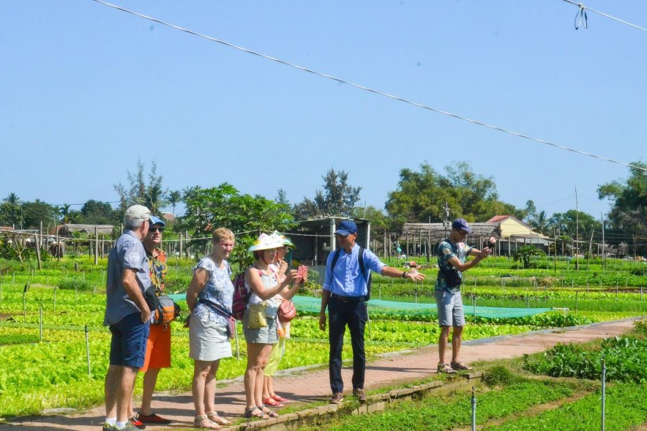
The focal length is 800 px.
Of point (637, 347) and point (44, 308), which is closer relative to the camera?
point (637, 347)

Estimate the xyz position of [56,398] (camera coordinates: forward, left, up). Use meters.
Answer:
(8.07, 2.70, -1.85)

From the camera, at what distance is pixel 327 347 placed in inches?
551

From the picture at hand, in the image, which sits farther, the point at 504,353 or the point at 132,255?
the point at 504,353

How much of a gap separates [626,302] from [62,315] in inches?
789

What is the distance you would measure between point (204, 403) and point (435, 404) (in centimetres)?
284

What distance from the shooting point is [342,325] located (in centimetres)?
850

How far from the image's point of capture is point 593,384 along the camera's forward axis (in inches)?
399

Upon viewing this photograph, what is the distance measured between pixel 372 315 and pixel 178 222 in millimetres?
12498

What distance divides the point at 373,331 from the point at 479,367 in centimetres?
717

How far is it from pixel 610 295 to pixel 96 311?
73.9 feet

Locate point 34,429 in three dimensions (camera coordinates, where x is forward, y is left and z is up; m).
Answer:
(6.86, 2.49, -1.84)

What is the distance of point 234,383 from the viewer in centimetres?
953

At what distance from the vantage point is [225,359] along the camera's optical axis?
1179 cm

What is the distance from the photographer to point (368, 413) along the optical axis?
27.0ft

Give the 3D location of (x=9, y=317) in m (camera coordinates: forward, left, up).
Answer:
(21.32, 8.38, -2.74)

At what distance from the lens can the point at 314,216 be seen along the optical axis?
253 ft

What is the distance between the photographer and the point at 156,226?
730cm

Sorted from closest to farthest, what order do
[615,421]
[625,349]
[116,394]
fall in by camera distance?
1. [116,394]
2. [615,421]
3. [625,349]

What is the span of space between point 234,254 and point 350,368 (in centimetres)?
1802

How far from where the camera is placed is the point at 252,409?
24.1ft

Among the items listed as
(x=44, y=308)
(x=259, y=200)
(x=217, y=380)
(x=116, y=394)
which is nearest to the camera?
(x=116, y=394)
